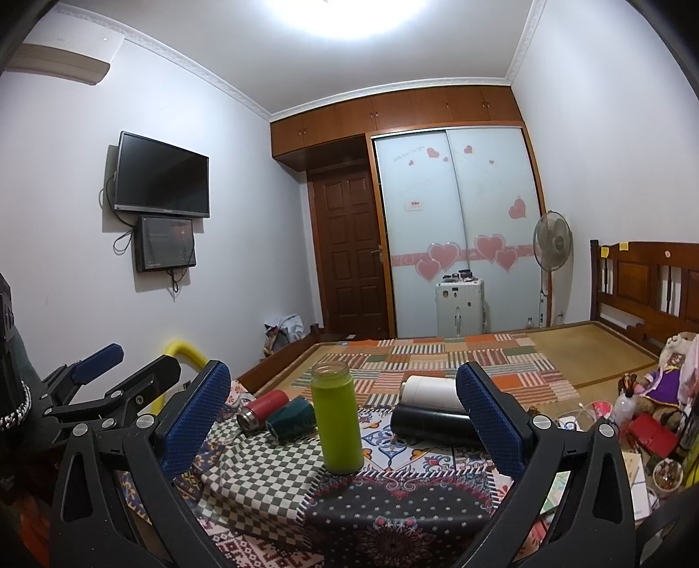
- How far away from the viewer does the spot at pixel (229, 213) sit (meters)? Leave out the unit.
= 1.910
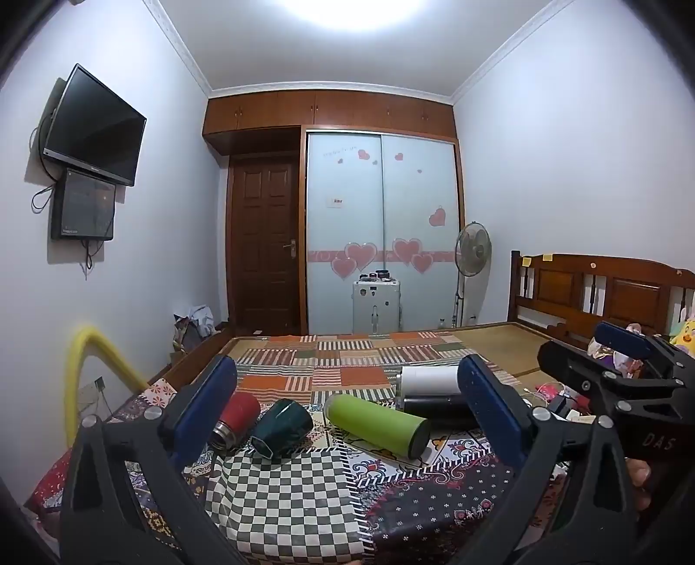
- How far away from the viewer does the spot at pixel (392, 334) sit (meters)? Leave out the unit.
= 1.596
